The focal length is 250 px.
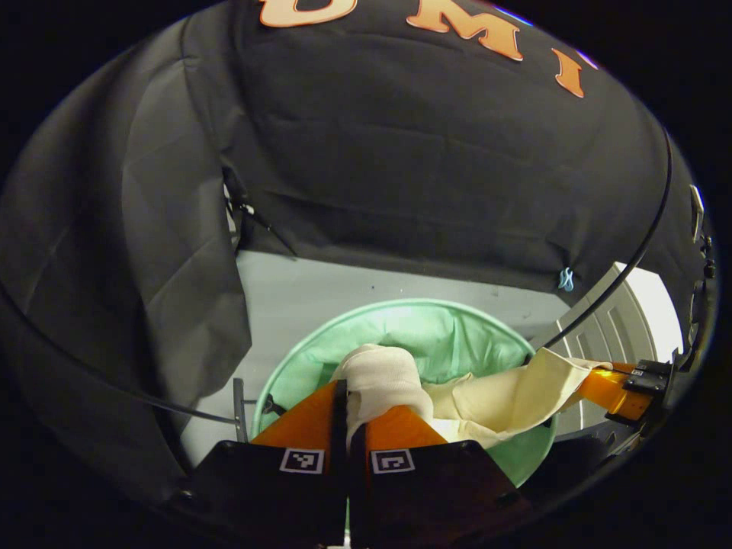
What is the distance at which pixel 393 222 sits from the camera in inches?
36.07

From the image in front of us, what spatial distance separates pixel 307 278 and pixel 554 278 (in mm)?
1193

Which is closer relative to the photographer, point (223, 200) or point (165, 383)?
point (165, 383)

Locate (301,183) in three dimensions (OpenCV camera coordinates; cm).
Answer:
(-22.7, -37.4, 80.2)

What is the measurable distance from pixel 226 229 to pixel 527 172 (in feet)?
3.461

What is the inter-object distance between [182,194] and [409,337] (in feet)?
2.297

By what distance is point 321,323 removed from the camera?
2.572ft

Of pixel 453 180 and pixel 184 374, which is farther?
pixel 453 180

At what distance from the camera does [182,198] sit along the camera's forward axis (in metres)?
0.513

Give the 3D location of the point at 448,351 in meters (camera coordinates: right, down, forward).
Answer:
(0.134, 0.139, 0.356)

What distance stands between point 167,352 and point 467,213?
1097 mm

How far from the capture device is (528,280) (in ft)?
3.263

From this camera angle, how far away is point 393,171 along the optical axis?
30.59 inches

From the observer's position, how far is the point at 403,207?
881mm

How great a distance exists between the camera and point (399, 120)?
63.2cm

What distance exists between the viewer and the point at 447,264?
1.001 m

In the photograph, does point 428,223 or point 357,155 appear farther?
point 428,223
